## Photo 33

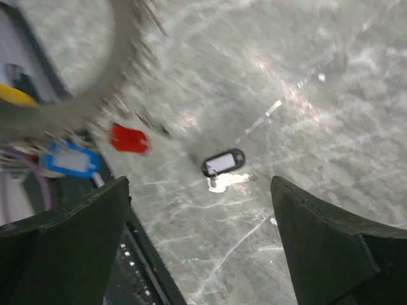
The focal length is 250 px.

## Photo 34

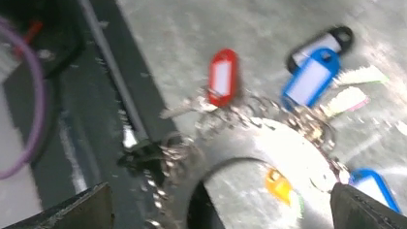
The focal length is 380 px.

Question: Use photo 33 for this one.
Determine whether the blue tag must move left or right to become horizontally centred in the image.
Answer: right

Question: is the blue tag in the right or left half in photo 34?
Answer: right

